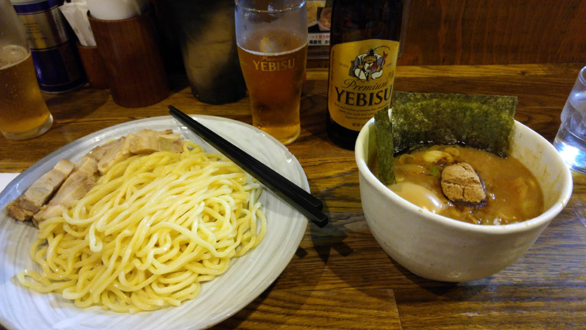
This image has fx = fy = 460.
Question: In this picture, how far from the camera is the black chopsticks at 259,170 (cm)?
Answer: 39.6 cm

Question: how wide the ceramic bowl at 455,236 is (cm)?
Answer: 12.8 cm

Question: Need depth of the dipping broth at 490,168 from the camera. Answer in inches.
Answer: 13.9 in

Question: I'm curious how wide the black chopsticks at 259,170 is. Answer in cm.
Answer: 1.3 cm

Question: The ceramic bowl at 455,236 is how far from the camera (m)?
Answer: 0.276 m

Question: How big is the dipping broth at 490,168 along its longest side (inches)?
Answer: 5.0 in

